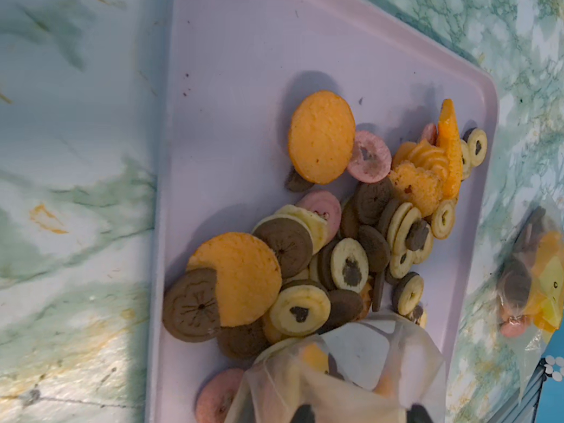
less depth (the point at (266, 355) vs the point at (428, 55)) - The point at (266, 355).
less depth (the point at (121, 31) vs the bag located at (357, 363)) - The point at (121, 31).
less depth (the point at (373, 164) vs the point at (90, 252)) - The point at (90, 252).
the point at (114, 375) camera depth - 169 millimetres.
camera depth of the point at (298, 46) - 183 millimetres.
the bag located at (357, 363) ↔ the point at (90, 252) distance - 128 millimetres.
